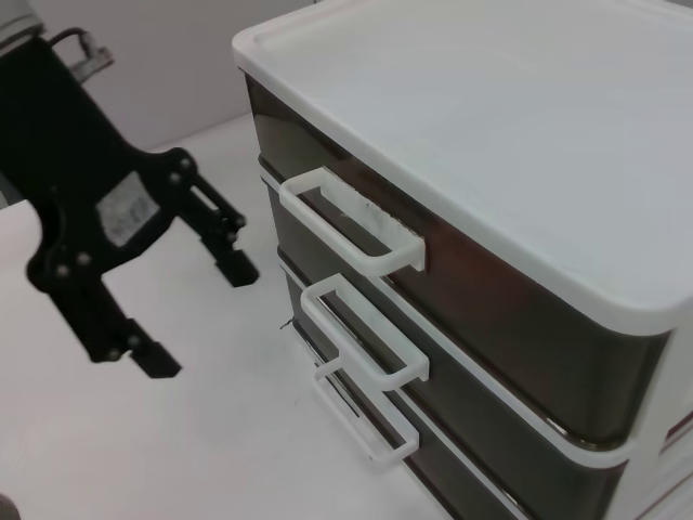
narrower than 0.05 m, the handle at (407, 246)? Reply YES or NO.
YES

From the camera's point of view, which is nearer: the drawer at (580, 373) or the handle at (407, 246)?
drawer

